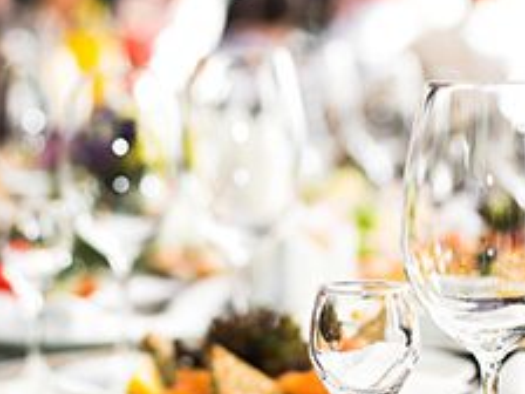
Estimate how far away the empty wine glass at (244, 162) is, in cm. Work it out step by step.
Edges: (244, 47), (244, 309)
True size ≈ 19.9 cm
Size in the image = 309 - 47 = 262 px
Focal length ≈ 2670 px
Distance = focal length · true size / size in the image = 2670 · 19.9 / 262 = 202.8 cm
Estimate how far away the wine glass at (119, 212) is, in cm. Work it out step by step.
Edges: (112, 107), (126, 340)
True size ≈ 17.4 cm
Size in the image = √((126 - 112)² + (340 - 107)²) = 233 px
Distance = focal length · true size / size in the image = 2670 · 17.4 / 233 = 199.4 cm
